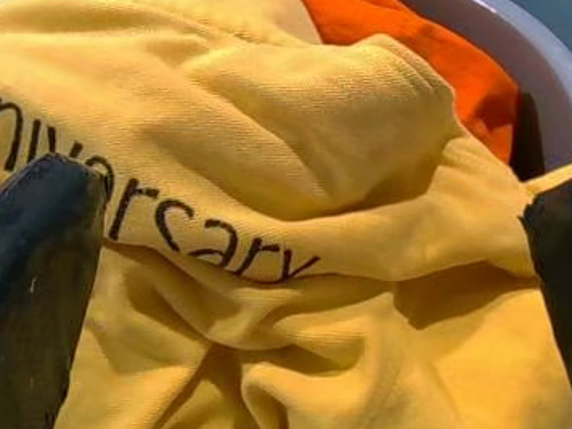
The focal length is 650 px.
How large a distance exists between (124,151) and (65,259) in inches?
4.97

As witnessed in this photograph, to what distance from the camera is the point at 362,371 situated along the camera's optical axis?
0.221 m

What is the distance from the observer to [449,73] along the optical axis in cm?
32.0

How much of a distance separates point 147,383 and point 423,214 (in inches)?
4.37

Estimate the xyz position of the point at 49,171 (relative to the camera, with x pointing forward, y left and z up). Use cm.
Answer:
(9.3, 3.4, 0.6)

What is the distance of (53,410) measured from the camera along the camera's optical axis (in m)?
0.084

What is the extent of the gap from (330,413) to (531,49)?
8.40 inches

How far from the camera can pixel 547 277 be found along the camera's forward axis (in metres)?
0.101

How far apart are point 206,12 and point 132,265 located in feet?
0.316

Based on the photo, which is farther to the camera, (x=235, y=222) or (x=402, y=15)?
(x=402, y=15)

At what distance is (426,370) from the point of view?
0.224 meters

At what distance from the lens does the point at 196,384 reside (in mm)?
229

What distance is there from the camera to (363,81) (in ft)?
0.715

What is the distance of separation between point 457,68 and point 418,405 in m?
0.176

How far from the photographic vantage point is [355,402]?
0.714 feet

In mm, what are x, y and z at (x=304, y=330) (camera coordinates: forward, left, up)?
(222, -6, -39)

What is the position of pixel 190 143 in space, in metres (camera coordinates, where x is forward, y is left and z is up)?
(0.208, 0.031, 0.023)

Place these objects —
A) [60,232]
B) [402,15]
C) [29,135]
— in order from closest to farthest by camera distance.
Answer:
1. [60,232]
2. [29,135]
3. [402,15]

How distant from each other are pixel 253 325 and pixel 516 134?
0.623 feet

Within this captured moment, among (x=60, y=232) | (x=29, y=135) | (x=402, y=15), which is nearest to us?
(x=60, y=232)

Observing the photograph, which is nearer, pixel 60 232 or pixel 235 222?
pixel 60 232

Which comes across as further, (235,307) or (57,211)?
(235,307)

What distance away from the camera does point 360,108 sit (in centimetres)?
21.7
